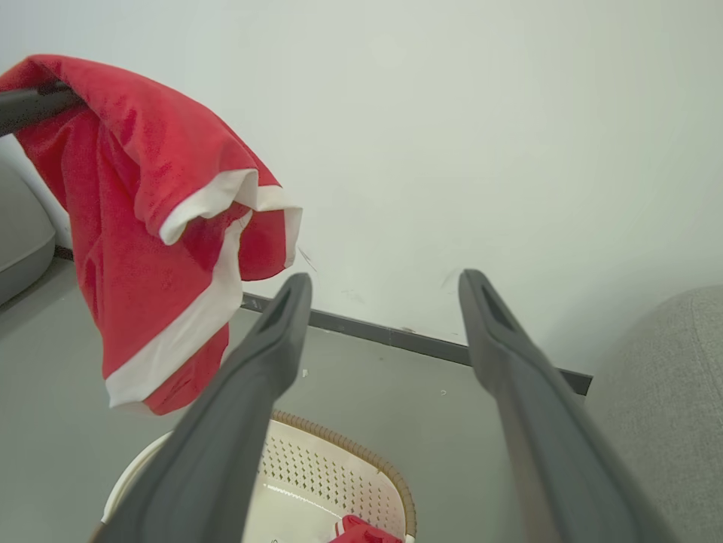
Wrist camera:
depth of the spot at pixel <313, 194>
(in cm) 57.4
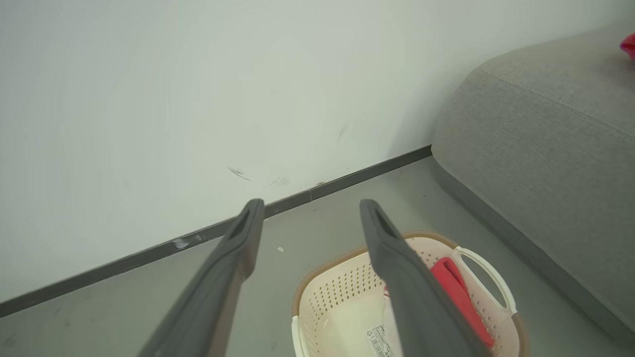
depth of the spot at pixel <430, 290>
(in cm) 6.9
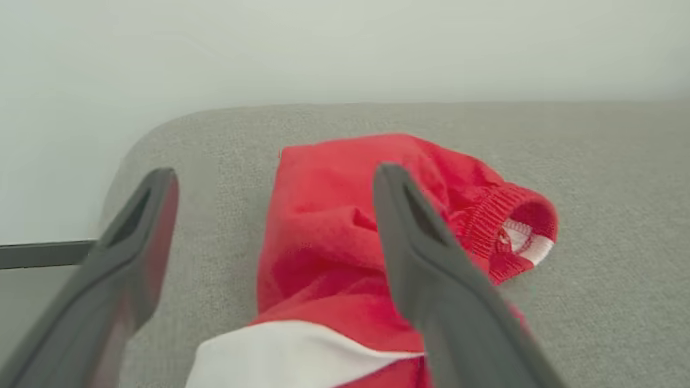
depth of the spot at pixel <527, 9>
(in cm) 54.7
